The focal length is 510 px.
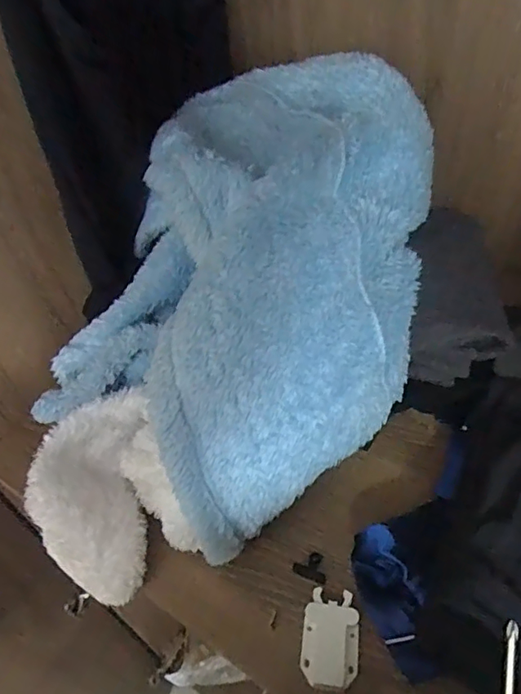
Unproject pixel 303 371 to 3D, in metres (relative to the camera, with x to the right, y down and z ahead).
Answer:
(0.029, 0.017, 0.352)

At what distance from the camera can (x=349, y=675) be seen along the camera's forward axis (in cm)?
38.3

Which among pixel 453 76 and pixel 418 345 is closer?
pixel 418 345

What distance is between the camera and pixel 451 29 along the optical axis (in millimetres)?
529

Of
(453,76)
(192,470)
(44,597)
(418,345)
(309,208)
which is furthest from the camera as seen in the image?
(44,597)

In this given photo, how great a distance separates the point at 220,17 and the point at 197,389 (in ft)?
1.362

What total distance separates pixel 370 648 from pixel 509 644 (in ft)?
0.509

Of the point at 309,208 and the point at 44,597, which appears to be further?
the point at 44,597

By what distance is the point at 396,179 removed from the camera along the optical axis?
44.6 centimetres

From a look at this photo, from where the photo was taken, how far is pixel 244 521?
1.269 ft

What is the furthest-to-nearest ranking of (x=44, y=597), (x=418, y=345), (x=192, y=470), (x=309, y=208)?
(x=44, y=597) > (x=418, y=345) > (x=309, y=208) > (x=192, y=470)

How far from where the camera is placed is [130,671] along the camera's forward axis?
1.022 meters

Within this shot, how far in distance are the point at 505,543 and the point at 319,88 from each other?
1.367 ft

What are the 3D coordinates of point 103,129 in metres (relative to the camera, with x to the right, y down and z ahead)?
(-0.138, -0.191, 0.451)

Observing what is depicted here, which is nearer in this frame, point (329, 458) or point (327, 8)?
point (329, 458)

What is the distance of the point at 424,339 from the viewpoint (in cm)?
45.4

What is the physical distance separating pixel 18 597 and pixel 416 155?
0.678 m

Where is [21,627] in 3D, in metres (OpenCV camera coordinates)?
(-0.310, 0.365, 0.668)

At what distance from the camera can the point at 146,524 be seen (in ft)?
1.487

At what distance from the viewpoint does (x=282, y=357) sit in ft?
1.144

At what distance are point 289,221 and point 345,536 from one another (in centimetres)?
27.9

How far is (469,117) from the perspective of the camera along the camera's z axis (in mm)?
576

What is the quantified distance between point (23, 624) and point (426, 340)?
62.5cm
